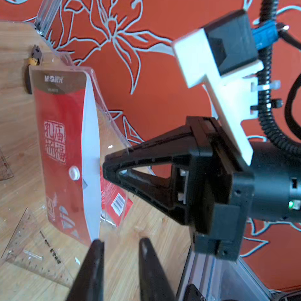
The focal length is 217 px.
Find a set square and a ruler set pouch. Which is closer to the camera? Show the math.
Set square: at (37, 253), depth ≈ 31.2 cm
Ruler set pouch: at (64, 152), depth ≈ 17.9 cm
Comparison: 17.9 < 31.2
Closer to the camera: ruler set pouch
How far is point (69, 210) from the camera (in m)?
0.20
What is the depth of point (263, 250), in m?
0.57
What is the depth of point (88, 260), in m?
0.08
